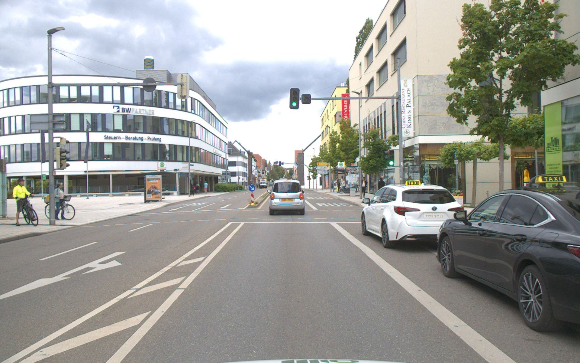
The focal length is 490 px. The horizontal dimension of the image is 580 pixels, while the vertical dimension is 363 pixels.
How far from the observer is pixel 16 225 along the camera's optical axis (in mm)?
20323

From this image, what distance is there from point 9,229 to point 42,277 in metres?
12.3

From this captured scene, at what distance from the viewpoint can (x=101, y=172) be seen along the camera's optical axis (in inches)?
2541

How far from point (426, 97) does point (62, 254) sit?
2518 cm

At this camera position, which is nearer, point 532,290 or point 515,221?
point 532,290

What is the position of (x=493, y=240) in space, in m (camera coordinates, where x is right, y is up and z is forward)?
(2.55, -0.76, 6.27)

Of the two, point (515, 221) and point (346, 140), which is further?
point (346, 140)

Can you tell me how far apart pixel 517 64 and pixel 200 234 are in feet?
31.9

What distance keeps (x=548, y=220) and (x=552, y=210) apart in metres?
0.12

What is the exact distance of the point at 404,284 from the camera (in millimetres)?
7273

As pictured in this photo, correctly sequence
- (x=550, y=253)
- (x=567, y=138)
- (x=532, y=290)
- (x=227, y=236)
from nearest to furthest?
1. (x=550, y=253)
2. (x=532, y=290)
3. (x=227, y=236)
4. (x=567, y=138)

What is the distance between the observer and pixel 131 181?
75.0 m

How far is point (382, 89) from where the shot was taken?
42.8 meters

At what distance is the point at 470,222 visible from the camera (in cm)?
731

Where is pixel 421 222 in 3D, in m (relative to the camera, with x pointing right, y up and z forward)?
(2.76, -0.91, 10.59)

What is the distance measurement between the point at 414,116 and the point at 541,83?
1796 cm

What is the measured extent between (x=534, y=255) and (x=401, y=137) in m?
27.6

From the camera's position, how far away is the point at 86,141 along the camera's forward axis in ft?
213

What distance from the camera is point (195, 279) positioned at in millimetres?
7596

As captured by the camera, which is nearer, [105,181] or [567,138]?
[567,138]

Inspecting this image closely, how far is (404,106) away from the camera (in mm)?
32201

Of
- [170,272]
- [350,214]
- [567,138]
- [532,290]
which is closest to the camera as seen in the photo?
[532,290]

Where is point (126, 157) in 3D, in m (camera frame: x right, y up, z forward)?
(-24.64, 2.93, 71.44)
